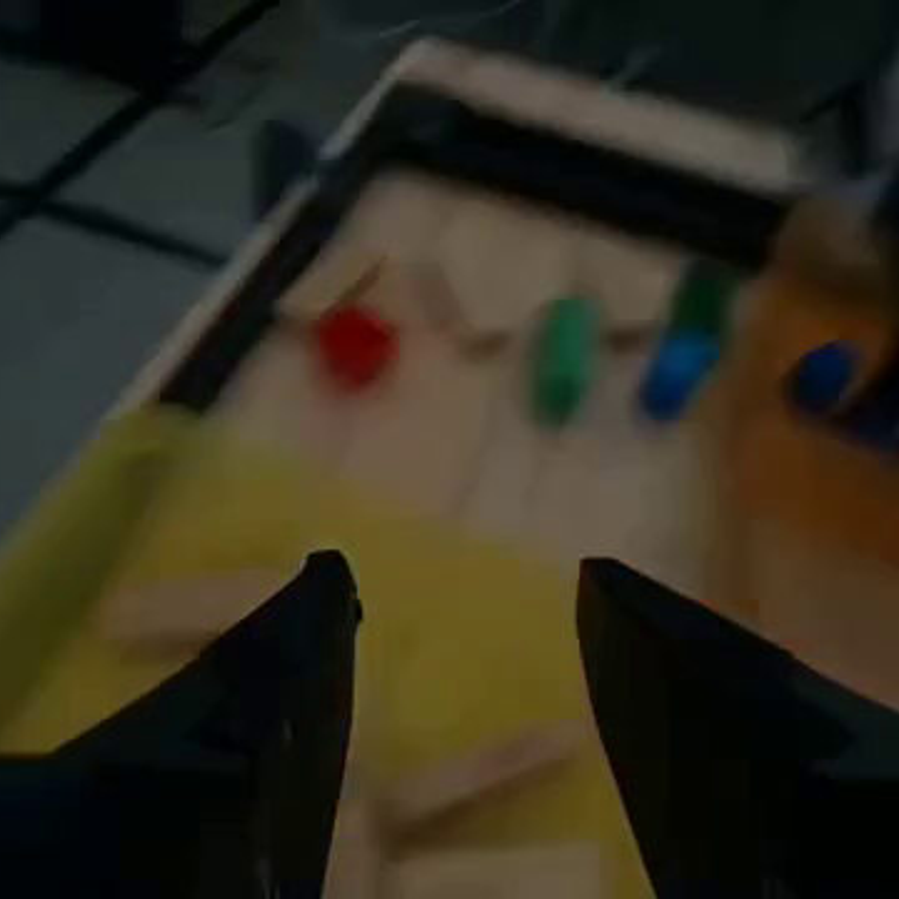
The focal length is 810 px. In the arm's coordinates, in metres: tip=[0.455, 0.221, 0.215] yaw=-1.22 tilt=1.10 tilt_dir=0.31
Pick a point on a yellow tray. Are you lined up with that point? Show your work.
Yellow tray: at (101, 540)
Spot straight below the gripper: below the image
Error right in the image ≈ -0.115 m
Error up in the image ≈ 0.131 m
Image right, in the arm's axes = (cos(yaw), sin(yaw)) = (cos(-1.22), sin(-1.22)) = (0.344, -0.939)
Image up, in the arm's axes = (-sin(yaw), cos(yaw)) = (0.939, 0.344)
Move = error right × image right + error up × image up = -0.115 × (0.344, -0.939) + 0.131 × (0.939, 0.344) = (0.083, 0.153) m
New position = tip + move = (0.455, 0.221) + (0.083, 0.153) = (0.538, 0.374) m
Distance to move = √(0.083² + 0.153²) = 0.174 m
Lined up (within 0.02 m)? 0.174 ≥ 0.02, so no
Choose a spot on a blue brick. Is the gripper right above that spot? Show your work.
Blue brick: at (677, 378)
Spot straight below the gripper: below the image
Error right in the image ≈ 0.140 m
Error up in the image ≈ 0.247 m
Image right, in the arm's axes = (cos(yaw), sin(yaw)) = (cos(-1.22), sin(-1.22)) = (0.344, -0.939)
Image up, in the arm's axes = (-sin(yaw), cos(yaw)) = (0.939, 0.344)
Move = error right × image right + error up × image up = 0.140 × (0.344, -0.939) + 0.247 × (0.939, 0.344) = (0.280, -0.046) m
New position = tip + move = (0.455, 0.221) + (0.280, -0.046) = (0.735, 0.175) m
Distance to move = √(0.280² + (-0.046)²) = 0.284 m
Lined up (within 0.02 m)? 0.284 ≥ 0.02, so no
